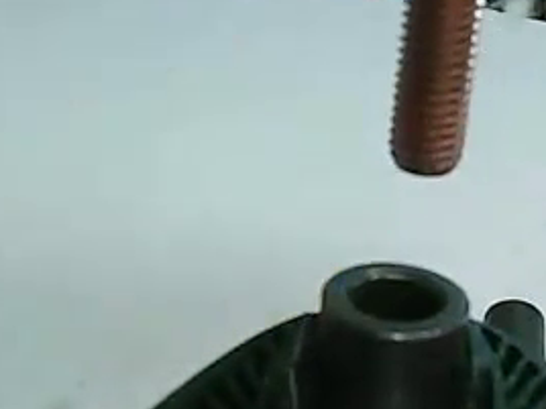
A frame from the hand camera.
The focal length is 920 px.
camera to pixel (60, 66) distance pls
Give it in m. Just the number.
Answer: 0.507
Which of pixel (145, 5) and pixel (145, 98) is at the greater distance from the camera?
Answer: pixel (145, 5)
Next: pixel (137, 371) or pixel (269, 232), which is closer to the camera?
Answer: pixel (137, 371)
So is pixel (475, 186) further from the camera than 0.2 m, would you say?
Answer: yes
